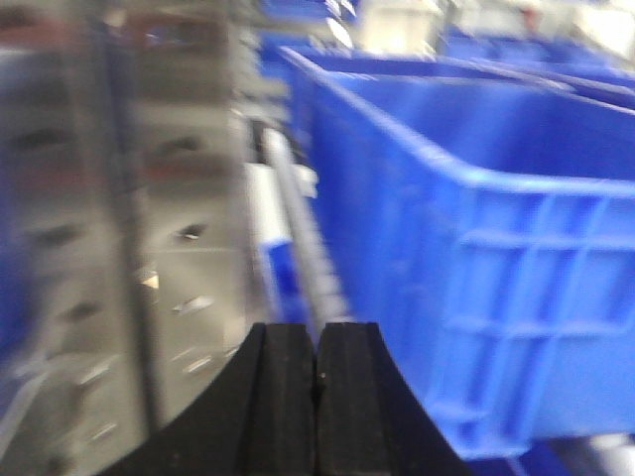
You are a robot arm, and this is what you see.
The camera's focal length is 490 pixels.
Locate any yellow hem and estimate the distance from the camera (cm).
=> No yellow hem in this image.
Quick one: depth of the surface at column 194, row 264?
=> About 27 cm.
